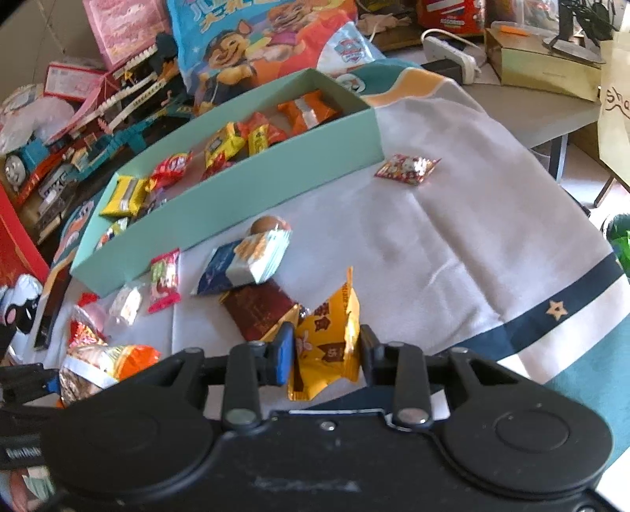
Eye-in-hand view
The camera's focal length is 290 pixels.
Question: i need the depth for the cartoon bag at (x=256, y=51)
Answer in inches. Just the number.
Answer: 15.8

Question: Depth reading at the yellow snack packet at (x=331, y=335) in inches? Just the number.
Answer: 4.9

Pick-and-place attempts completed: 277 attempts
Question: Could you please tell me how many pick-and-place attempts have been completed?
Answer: 277 attempts

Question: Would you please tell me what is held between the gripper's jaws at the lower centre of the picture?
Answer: A yellow-orange snack packet

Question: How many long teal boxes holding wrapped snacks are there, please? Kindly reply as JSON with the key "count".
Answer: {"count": 1}

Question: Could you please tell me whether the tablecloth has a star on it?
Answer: Yes, there is a star on the tablecloth.

